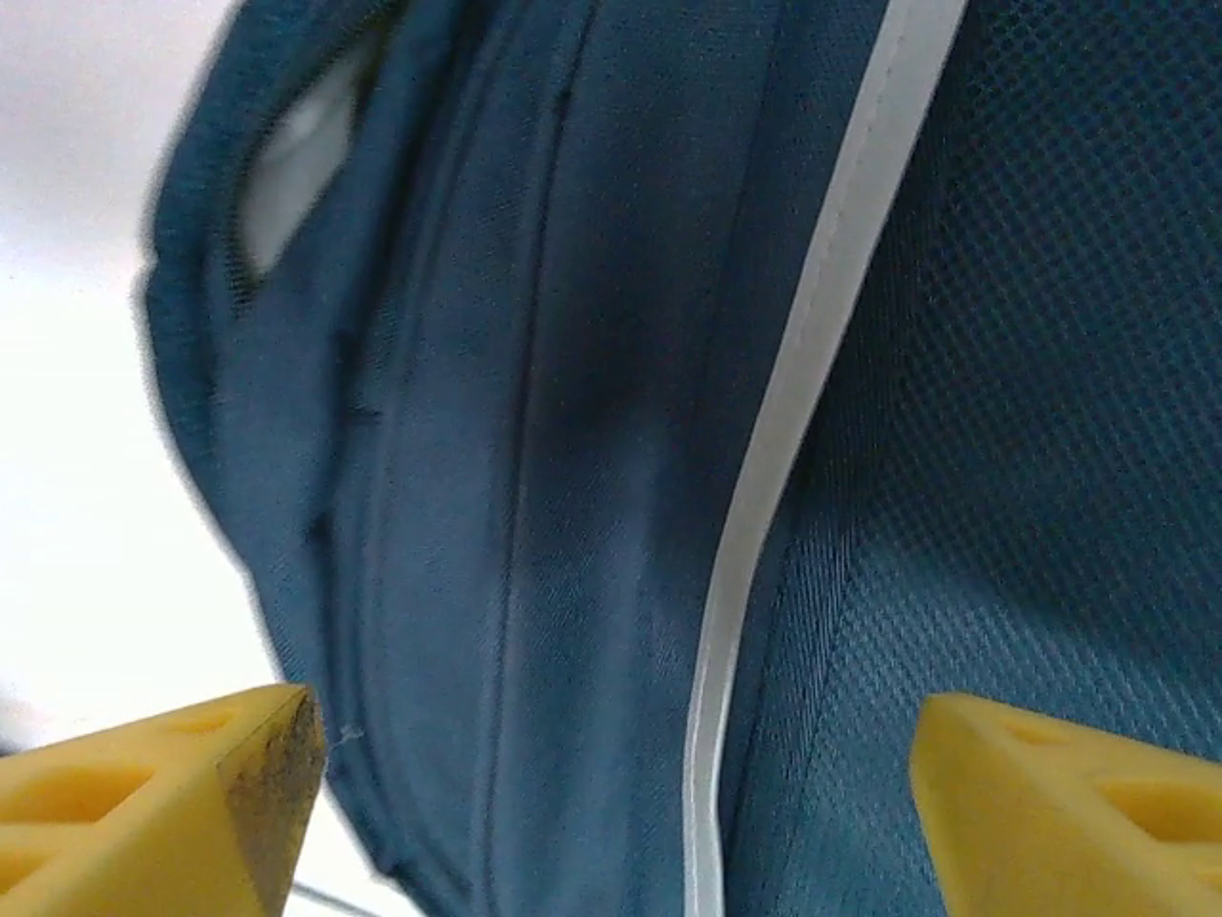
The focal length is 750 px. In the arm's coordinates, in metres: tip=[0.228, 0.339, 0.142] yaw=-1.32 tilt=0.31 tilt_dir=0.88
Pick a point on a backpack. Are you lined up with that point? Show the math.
Backpack: pixel (485, 247)
Spot straight below the gripper: (646, 640)
Gap right in the picture ≈ -0.031 m
Gap up in the picture ≈ 0.062 m
Picture right, in the arm's axes = (cos(yaw), sin(yaw)) = (cos(-1.32), sin(-1.32)) = (0.248, -0.969)
Picture up, in the arm's axes = (-sin(yaw), cos(yaw)) = (0.969, 0.248)
Move = gap right × picture right + gap up × picture up = -0.031 × (0.248, -0.969) + 0.062 × (0.969, 0.248) = (0.052, 0.045) m
Target = tip + move = (0.228, 0.339) + (0.052, 0.045) = (0.280, 0.384) m
Length of the move = √(0.052² + 0.045²) = 0.069 m
Lined up (within 0.02 m)? 0.069 ≥ 0.02, so no
